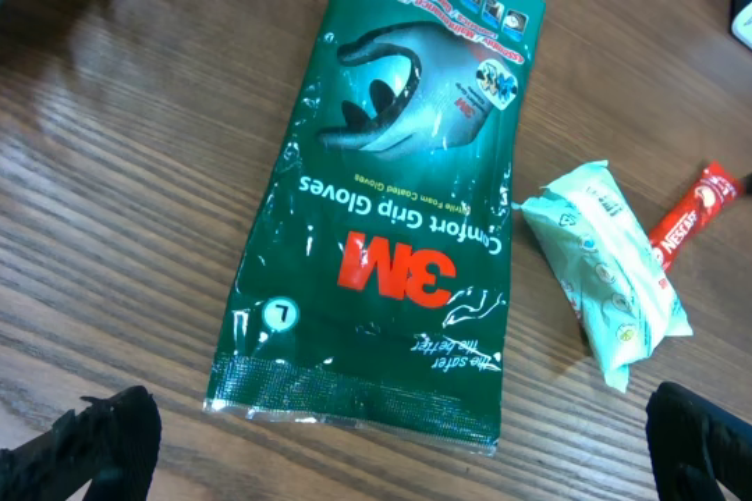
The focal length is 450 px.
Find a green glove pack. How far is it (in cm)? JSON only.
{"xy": [383, 238], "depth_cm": 22.7}
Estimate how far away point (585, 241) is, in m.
0.249
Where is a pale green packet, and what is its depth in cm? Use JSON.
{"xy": [607, 272], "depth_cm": 24.4}
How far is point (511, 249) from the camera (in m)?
0.275
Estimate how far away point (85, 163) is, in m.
0.199
